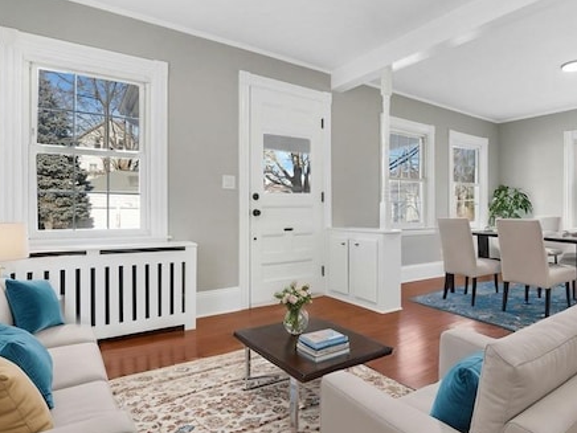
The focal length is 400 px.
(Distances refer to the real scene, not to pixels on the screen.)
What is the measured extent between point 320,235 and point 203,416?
281 cm

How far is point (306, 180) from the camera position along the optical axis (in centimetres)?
457

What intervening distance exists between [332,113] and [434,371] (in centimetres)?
320

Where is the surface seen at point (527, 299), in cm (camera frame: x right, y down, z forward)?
(269, 94, 420)

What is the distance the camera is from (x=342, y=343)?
6.57 feet

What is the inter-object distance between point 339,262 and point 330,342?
2582 millimetres

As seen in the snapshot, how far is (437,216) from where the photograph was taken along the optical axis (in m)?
5.85

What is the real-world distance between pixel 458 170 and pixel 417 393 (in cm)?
558

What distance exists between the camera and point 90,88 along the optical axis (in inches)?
139

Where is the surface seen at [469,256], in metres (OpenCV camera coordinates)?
(2.00, 0.44, 4.18)

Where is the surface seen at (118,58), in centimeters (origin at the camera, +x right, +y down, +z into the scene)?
(-143, -135, 354)

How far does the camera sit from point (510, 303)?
13.5 ft

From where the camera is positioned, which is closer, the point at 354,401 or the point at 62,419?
the point at 354,401

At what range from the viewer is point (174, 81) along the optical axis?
378 cm

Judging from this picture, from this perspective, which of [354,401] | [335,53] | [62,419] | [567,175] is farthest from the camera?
[567,175]

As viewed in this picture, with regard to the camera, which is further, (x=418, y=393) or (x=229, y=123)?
(x=229, y=123)

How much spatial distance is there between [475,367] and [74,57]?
3634 millimetres

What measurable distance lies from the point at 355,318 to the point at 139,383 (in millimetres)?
1976

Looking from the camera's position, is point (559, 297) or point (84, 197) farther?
point (559, 297)

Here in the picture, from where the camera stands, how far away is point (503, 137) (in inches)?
264

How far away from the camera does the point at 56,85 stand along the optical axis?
3.41m

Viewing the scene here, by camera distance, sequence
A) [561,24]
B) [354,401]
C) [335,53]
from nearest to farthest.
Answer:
[354,401] → [561,24] → [335,53]

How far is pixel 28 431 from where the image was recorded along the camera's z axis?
1.14 metres
